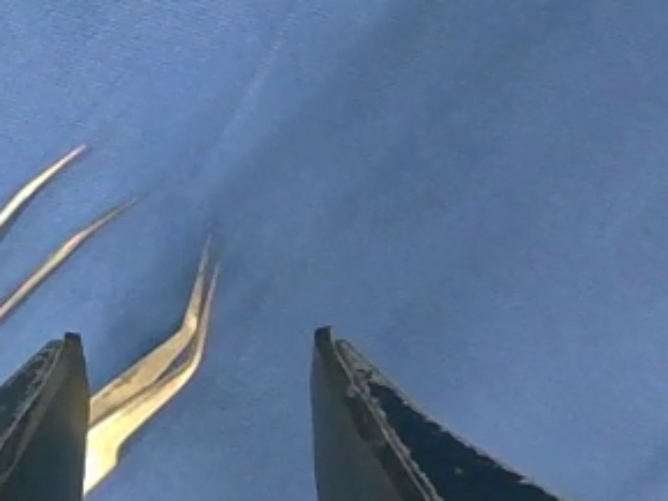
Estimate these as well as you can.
[INFO] deeper object, point (x=105, y=38) vs point (x=511, y=435): point (x=511, y=435)
[INFO] point (x=218, y=375) z-depth (inches): 6.7
[INFO] point (x=338, y=15) depth estimate (inches): 6.1
[INFO] distance between point (x=105, y=38) and point (x=320, y=372) (inches): 2.4
[INFO] viewer distance to point (x=579, y=255) (inches): 7.0
[INFO] depth to point (x=320, y=372) (inches): 5.3
